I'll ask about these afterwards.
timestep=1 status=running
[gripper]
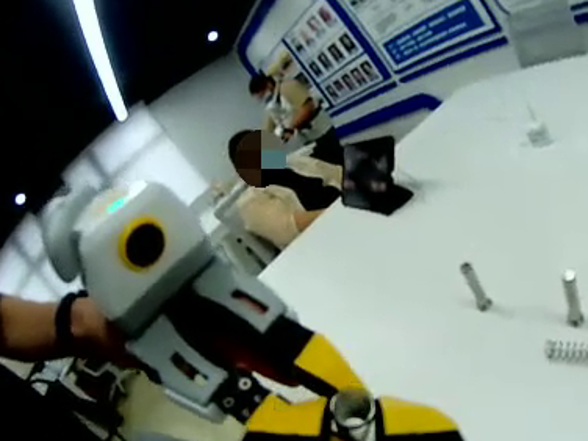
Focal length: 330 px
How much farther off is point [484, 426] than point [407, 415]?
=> 10.3 cm.
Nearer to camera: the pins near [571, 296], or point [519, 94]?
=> The pins near [571, 296].
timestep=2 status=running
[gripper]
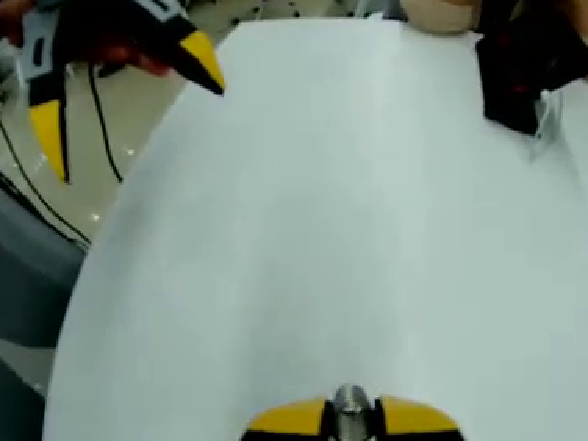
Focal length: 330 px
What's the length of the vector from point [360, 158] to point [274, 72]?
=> 19.6 cm.
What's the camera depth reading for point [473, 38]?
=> 44.2 cm.
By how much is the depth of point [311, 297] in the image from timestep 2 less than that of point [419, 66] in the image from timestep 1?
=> 219.4 cm.
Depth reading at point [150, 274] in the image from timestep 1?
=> 15.6 cm.
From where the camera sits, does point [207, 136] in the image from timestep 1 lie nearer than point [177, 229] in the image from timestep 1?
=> No.
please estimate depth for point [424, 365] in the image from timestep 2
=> 18.2 cm.
